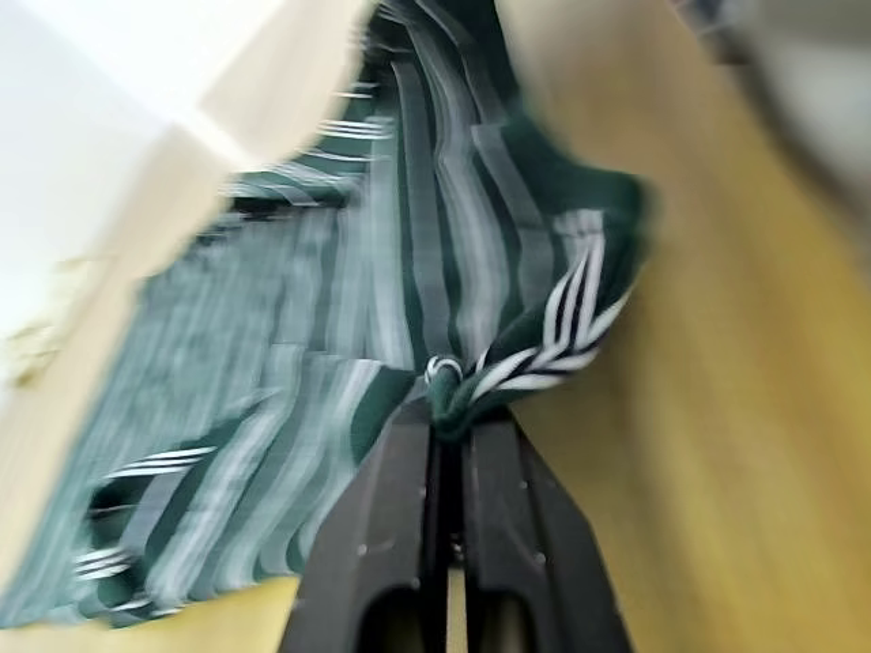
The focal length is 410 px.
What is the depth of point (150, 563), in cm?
19.0
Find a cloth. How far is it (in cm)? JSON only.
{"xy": [433, 255], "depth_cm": 17.7}
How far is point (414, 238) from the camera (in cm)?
18.7
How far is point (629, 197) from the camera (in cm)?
14.6
